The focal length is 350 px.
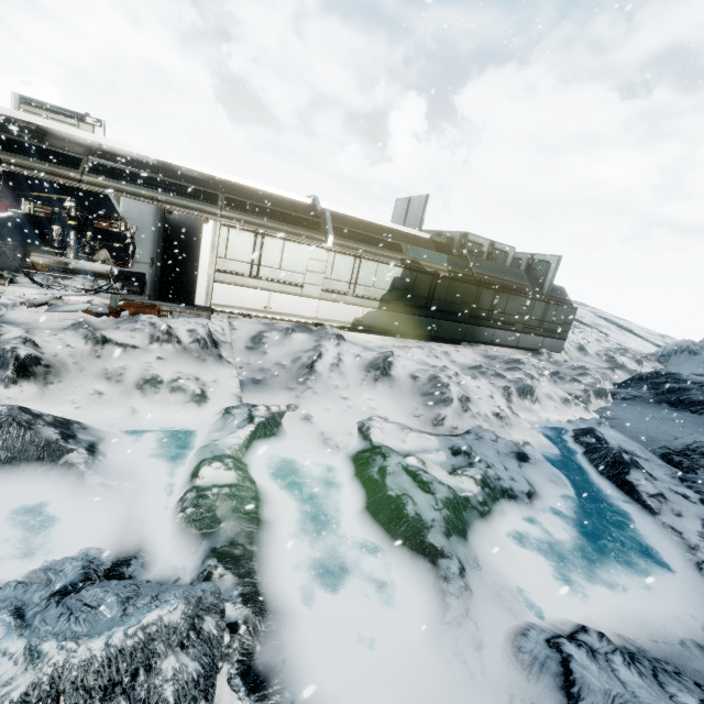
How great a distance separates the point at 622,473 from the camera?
803 cm

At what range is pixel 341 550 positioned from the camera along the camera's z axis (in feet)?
15.9

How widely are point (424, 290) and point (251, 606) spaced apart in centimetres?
1281

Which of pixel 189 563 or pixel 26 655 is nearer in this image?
pixel 26 655

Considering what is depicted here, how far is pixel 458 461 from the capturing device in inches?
280

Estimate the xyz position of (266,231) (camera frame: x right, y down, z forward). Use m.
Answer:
(-2.82, -3.99, 11.66)

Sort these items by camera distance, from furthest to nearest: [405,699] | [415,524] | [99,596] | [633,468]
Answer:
[633,468] > [415,524] > [405,699] > [99,596]

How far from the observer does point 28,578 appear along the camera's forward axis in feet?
10.9

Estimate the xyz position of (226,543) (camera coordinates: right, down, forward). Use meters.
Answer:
(-1.46, 2.23, 4.08)

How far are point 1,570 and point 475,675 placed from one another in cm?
493

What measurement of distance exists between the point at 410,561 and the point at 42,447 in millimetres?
5259

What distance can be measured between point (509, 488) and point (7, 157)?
1408 cm

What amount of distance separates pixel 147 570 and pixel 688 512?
9.98 m

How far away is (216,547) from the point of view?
4.04 meters

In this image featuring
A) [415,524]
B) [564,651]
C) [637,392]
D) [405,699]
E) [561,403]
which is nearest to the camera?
[405,699]

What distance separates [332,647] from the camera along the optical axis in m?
3.59

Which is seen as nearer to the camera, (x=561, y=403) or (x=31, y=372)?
(x=31, y=372)

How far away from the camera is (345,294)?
13.2 m

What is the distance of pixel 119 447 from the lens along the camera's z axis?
560 cm

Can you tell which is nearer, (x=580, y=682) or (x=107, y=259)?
(x=580, y=682)

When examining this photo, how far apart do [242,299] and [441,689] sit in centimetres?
1074

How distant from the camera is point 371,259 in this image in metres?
13.1

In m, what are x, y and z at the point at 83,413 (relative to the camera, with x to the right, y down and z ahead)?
(-4.64, 1.05, 6.07)
